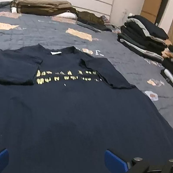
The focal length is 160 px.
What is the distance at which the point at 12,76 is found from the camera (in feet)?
1.324

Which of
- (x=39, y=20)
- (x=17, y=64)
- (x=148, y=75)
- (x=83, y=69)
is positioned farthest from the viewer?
(x=39, y=20)

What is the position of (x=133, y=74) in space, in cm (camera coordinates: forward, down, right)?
(75.2, -6.0, 22.1)

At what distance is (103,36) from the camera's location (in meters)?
1.336

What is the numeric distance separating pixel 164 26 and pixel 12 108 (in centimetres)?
226.4

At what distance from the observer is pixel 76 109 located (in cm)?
38.3

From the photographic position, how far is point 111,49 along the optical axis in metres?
1.009

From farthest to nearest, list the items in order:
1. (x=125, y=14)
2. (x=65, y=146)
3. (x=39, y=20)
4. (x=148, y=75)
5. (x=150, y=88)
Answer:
(x=125, y=14) → (x=39, y=20) → (x=148, y=75) → (x=150, y=88) → (x=65, y=146)

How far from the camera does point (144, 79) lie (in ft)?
2.448

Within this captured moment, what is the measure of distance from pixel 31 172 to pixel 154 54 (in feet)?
3.884

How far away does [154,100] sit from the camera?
59.0 cm

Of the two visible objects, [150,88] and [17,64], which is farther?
[150,88]

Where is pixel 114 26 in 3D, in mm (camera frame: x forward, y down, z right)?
(2178, -848, 420)

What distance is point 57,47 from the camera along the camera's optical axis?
2.456 feet

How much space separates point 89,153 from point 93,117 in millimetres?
101

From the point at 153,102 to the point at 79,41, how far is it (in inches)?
22.58

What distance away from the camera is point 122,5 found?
7.048ft

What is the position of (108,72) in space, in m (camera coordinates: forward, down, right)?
(0.619, -0.054, 0.086)

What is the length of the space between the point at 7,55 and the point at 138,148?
0.491 m

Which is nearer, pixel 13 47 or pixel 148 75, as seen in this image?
pixel 13 47

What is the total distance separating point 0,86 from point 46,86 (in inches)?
4.77

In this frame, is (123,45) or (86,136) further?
(123,45)

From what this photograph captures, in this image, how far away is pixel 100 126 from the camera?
0.363 meters
